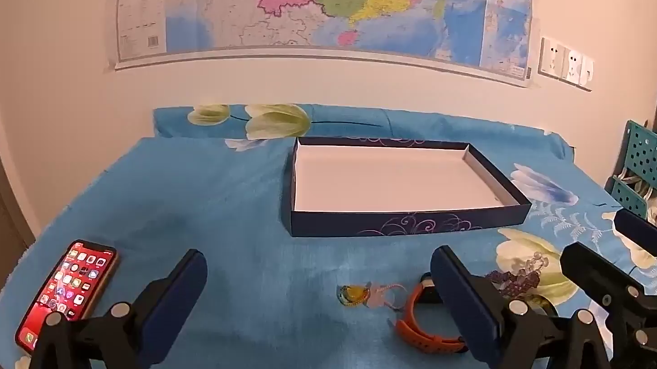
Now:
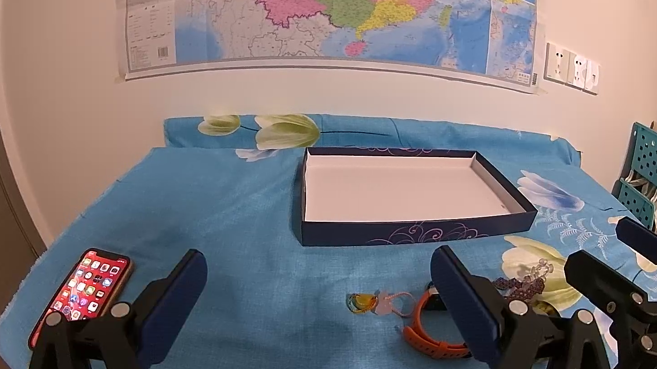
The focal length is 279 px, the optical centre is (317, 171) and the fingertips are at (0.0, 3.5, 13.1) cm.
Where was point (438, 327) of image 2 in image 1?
[432, 321]
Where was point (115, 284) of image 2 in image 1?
[101, 276]
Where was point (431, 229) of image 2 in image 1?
[423, 220]
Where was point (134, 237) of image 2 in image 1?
[120, 229]
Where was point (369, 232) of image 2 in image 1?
[360, 223]
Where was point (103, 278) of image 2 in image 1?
[89, 270]
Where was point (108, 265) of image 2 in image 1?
[94, 257]
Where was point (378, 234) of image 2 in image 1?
[369, 224]
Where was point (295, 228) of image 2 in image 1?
[285, 219]
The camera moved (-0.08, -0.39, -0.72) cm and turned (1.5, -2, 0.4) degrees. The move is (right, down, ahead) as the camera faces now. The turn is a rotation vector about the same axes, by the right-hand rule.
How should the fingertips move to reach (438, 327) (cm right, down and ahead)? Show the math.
Same point in image 1: (432, 321)
Lens distortion: too large to triangulate
Estimated depth ≈ 18.6 cm
Right of the camera ≈ 9.8 cm
Down from the camera ≈ 12.7 cm
Offset = (right, down, depth) − fingertips = (9.8, 12.7, 18.6) − (0.0, 3.5, 13.1) = (9.8, 9.2, 5.5) cm
Between the fingers? no
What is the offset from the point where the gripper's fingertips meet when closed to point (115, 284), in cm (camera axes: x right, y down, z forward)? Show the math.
Same point in image 1: (101, 276)
Lens distortion: too large to triangulate
Estimated depth ≈ 19.3 cm
Right of the camera ≈ -18.8 cm
Down from the camera ≈ 10.5 cm
Offset = (right, down, depth) − fingertips = (-18.8, 10.5, 19.3) − (0.0, 3.5, 13.1) = (-18.8, 7.0, 6.2) cm
Between the fingers? no
